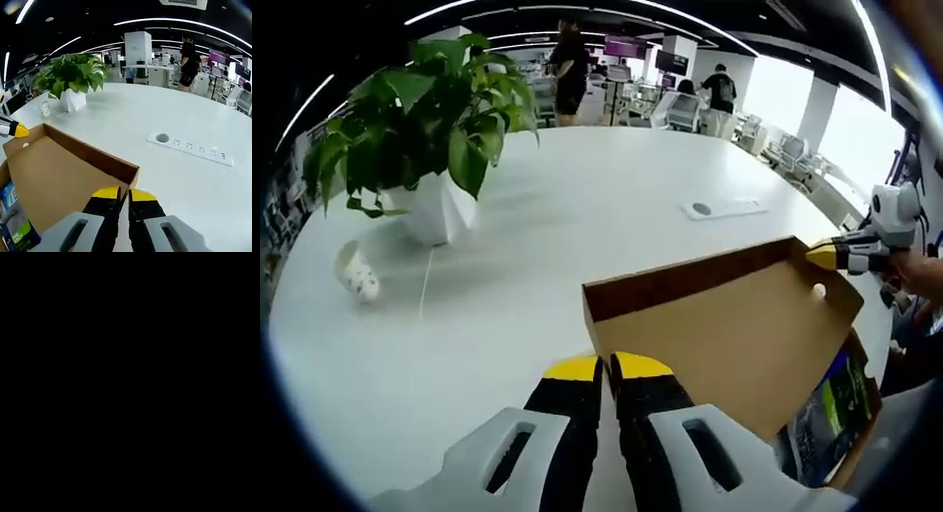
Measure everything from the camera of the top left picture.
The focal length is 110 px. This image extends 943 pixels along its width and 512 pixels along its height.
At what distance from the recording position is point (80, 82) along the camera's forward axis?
16.54 inches

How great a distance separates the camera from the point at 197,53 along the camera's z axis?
1.647 m

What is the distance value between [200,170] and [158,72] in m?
2.857

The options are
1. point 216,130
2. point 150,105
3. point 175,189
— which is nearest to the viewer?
point 175,189

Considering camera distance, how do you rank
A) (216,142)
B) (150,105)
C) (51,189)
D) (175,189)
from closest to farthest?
(51,189) → (175,189) → (216,142) → (150,105)

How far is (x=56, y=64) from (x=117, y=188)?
45.6cm

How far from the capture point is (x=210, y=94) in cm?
240.1

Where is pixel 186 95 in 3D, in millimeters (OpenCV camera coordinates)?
(417, -220, 667)

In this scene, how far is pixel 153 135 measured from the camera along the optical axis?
13.14 inches

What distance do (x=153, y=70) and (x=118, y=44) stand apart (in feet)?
12.553

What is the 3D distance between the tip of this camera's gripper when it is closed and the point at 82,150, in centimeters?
10.9

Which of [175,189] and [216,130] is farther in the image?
[216,130]

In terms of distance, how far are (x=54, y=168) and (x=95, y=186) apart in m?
0.097

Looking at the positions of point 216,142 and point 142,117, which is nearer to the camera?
point 216,142

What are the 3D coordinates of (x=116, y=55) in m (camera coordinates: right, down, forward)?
(-0.466, -3.827, 5.103)

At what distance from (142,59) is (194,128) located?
5.205 meters

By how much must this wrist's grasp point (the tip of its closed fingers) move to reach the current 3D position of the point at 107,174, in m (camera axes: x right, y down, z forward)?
(-0.038, 0.013, 0.045)

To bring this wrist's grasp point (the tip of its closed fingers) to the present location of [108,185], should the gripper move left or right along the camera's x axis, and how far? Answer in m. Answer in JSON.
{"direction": "left", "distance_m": 0.035}

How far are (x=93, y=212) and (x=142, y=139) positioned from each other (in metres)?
0.275

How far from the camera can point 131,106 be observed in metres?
0.521

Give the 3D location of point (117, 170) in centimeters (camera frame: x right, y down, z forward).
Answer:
(-1.2, 6.5, 15.3)

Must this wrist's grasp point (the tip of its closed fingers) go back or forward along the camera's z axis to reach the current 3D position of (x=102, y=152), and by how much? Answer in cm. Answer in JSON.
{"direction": "forward", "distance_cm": 3.6}

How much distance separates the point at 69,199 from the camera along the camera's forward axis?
12.5cm

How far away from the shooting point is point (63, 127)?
1.346 feet

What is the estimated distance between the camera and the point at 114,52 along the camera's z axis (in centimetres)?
504.3

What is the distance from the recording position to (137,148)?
293 mm

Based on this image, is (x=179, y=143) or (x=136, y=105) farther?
(x=136, y=105)
